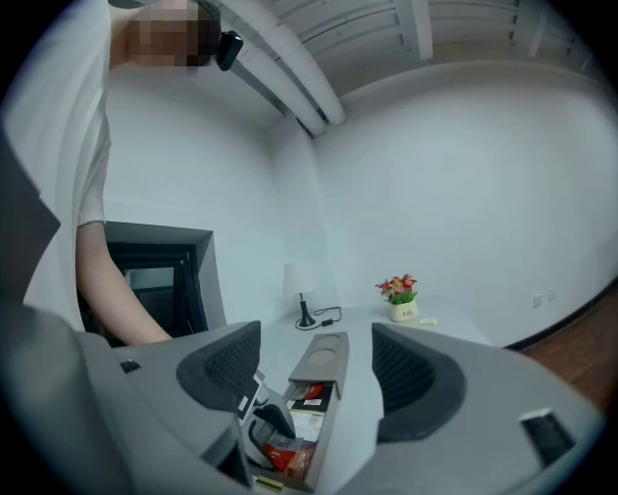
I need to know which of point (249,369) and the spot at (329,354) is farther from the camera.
The spot at (329,354) is the farther one.
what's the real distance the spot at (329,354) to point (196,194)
Looks like 96.1 cm.
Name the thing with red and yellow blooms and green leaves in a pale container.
A potted flower arrangement
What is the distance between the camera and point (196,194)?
Looks like 71.6 cm.
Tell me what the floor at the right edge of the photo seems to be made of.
The floor there seems to be made of brown wood or a wood-look material.
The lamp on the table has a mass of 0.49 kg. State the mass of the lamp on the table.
The lamp has a mass of 0.49 kg.
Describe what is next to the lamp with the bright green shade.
The lamp's shade is white rather than green, and a dark cord lies on the table next to it.
